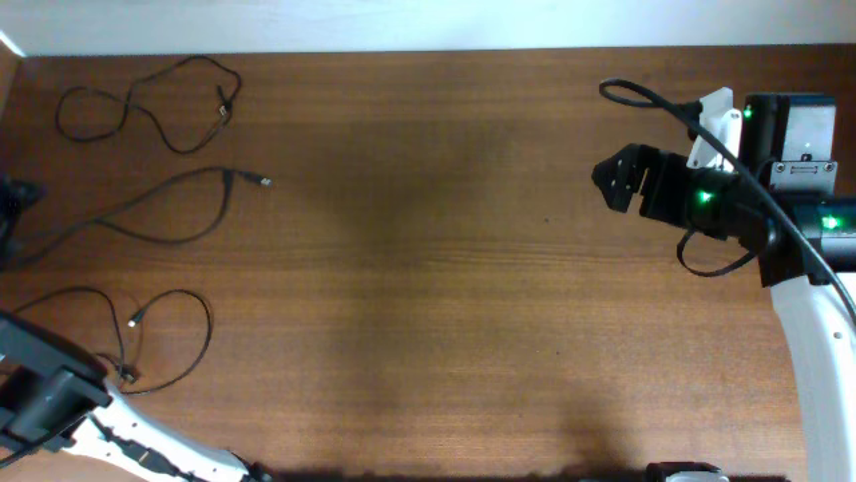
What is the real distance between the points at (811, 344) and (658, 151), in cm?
23.0
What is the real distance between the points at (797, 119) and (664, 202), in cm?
14.4
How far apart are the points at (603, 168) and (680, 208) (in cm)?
9.6
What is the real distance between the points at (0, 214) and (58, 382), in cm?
30.6
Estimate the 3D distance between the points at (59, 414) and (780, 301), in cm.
60.4
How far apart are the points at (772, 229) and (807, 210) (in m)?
0.025
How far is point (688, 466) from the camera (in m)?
0.698
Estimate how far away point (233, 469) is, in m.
0.672
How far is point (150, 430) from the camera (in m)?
0.605
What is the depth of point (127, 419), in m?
0.585
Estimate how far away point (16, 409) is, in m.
0.522
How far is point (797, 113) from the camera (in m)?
0.463
